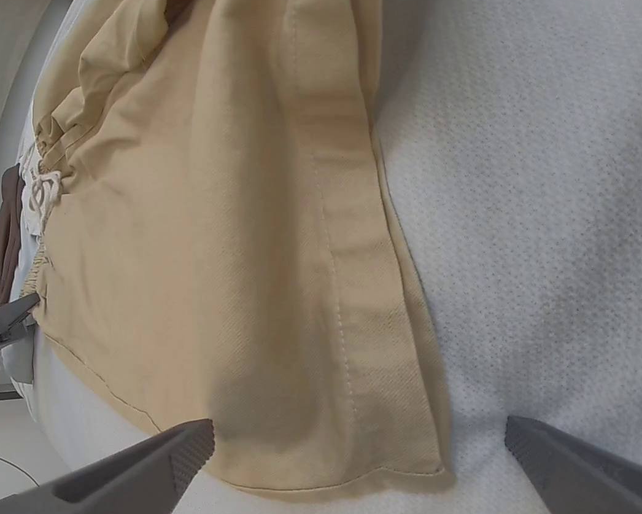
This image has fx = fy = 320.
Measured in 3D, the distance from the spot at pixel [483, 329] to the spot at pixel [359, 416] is 4.5 cm.
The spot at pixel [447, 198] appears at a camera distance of 7.9 cm.
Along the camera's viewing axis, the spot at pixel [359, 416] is 8.9 cm out.
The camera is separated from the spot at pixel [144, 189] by 17.8 cm.
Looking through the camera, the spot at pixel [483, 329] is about 7.1 cm away.
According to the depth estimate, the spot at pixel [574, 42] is 5.9 cm from the camera.
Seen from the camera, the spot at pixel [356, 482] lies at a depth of 8.8 cm.
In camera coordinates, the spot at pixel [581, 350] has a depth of 5.7 cm.
